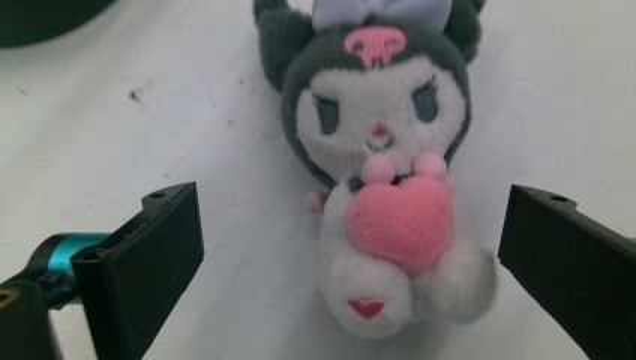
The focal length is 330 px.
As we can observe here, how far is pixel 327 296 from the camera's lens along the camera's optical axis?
0.092 m

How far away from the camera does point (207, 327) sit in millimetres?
135

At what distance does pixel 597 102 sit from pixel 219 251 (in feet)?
0.581

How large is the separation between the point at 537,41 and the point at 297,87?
0.121 meters

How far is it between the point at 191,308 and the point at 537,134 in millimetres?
167

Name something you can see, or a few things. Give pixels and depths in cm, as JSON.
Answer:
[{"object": "plush", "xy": [386, 186], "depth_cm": 8.9}]

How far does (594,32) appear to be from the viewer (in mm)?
147

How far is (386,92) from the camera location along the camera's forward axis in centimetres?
9.2

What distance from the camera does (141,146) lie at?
0.151m

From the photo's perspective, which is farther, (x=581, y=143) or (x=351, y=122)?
(x=581, y=143)

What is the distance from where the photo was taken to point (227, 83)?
6.05 inches

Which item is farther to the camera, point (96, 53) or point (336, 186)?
point (96, 53)

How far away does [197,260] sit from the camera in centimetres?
9.5

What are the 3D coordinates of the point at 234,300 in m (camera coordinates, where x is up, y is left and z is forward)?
(-0.051, 0.035, 0.136)

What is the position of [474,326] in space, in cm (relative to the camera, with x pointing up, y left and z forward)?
(-5.8, -6.2, 12.9)

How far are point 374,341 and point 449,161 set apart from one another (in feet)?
0.255

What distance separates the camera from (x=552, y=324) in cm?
12.7

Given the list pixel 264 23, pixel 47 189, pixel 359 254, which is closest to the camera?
pixel 359 254
